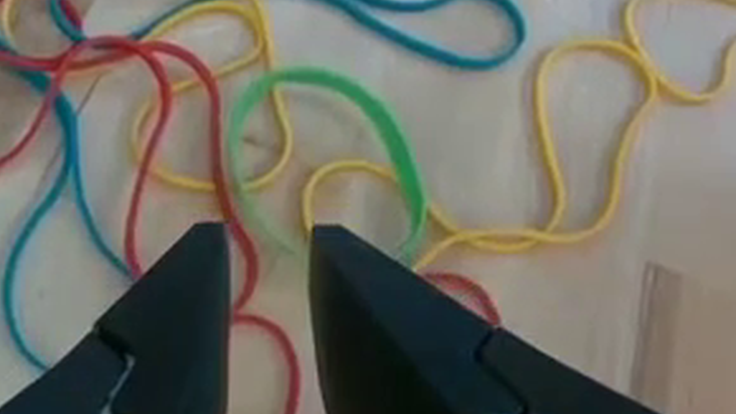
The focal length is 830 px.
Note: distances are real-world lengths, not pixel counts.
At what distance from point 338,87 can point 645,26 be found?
112 mm

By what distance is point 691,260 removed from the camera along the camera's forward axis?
0.262 meters

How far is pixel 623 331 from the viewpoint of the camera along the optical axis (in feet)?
0.809

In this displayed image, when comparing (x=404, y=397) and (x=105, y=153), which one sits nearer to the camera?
(x=404, y=397)

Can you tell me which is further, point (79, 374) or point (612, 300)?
point (612, 300)

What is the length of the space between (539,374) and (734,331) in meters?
0.204

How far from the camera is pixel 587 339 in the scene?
0.794 ft

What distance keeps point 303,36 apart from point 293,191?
0.167 ft

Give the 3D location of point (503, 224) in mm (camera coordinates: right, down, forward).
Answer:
(37, 4, 247)

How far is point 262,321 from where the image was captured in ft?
0.704

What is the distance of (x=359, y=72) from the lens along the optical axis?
0.251 meters

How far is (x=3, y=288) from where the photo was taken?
0.642ft

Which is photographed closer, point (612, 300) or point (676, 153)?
point (612, 300)

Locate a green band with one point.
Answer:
(326, 120)

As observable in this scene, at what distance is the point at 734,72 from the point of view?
0.294 meters

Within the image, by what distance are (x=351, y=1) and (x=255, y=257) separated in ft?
0.298

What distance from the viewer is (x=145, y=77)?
228 mm

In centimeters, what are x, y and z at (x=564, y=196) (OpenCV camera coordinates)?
(5.6, -0.4, 25.7)
